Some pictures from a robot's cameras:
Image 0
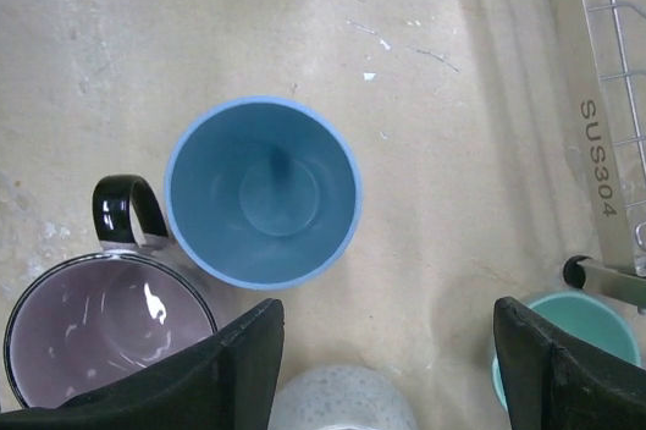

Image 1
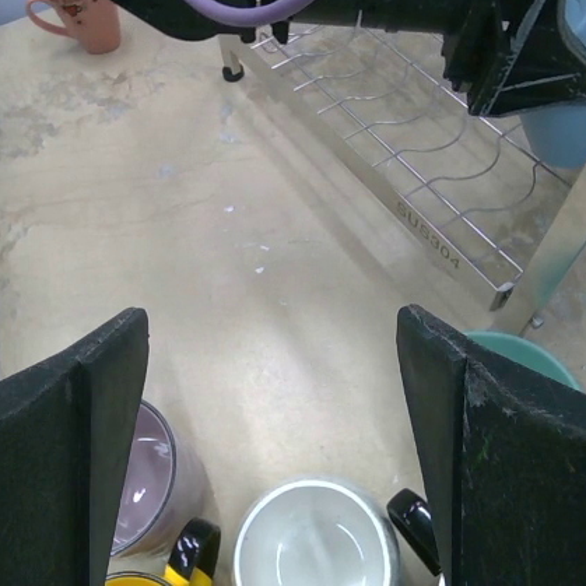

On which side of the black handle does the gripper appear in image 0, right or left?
Right.
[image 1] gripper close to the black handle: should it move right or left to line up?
Right.
